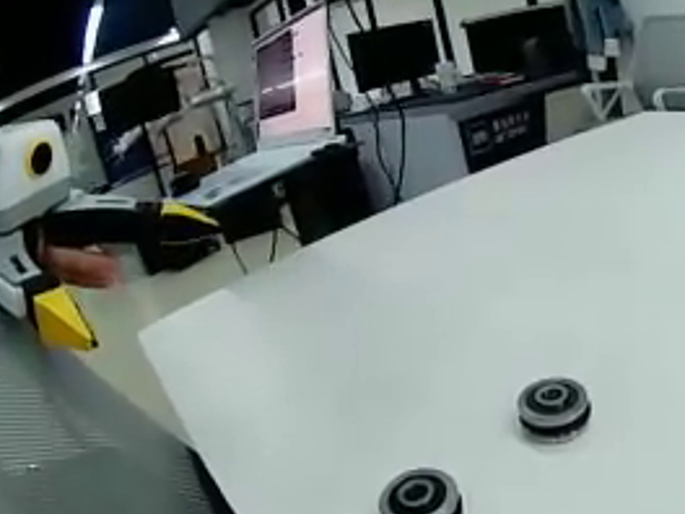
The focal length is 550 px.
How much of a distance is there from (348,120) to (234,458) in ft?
8.441

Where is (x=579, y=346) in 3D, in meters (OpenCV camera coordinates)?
(0.169, 0.063, 0.362)

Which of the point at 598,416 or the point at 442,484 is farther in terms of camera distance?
the point at 598,416

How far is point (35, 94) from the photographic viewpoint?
17.052 ft

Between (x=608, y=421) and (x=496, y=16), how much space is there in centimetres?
367.8

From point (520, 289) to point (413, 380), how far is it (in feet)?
0.485

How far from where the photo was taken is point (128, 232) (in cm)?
38.6

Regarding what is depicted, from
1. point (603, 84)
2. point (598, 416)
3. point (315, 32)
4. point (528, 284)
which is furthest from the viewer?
point (603, 84)

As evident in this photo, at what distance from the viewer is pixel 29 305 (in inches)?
11.37

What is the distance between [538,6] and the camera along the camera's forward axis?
3.152m

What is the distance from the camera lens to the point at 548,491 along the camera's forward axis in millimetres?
249

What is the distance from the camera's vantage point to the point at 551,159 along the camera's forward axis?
0.882m

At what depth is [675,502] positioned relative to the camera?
8.25 inches

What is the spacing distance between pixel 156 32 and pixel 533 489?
605.5 centimetres

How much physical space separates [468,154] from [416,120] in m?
0.290

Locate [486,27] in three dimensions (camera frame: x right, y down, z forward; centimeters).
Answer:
(92.9, -162.1, 349.9)

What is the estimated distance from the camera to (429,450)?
0.313 m

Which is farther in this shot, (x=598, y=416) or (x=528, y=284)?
(x=528, y=284)

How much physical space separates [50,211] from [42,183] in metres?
0.025

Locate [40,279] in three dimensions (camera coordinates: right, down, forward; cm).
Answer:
(-18.7, 0.8, 30.0)

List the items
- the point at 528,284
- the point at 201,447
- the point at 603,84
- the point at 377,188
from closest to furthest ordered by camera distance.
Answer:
1. the point at 201,447
2. the point at 528,284
3. the point at 603,84
4. the point at 377,188

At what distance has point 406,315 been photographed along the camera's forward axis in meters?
0.492

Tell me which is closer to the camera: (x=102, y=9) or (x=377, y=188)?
(x=377, y=188)
